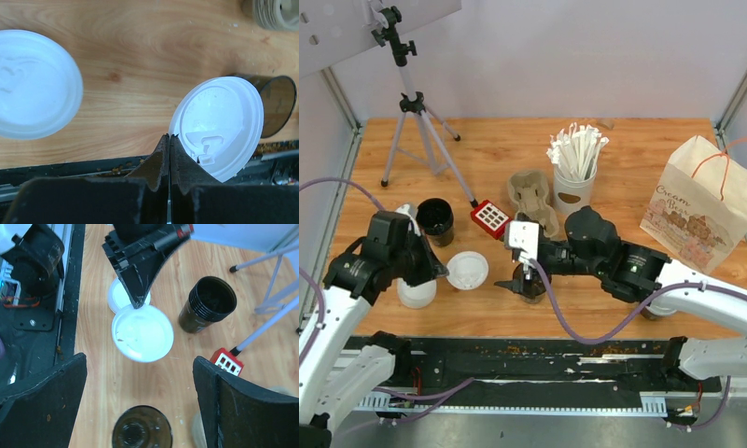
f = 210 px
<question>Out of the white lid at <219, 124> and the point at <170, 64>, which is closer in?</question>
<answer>The white lid at <219, 124>.</answer>
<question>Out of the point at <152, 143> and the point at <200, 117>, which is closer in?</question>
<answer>The point at <200, 117>.</answer>
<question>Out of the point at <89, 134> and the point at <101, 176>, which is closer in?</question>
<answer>The point at <89, 134>.</answer>
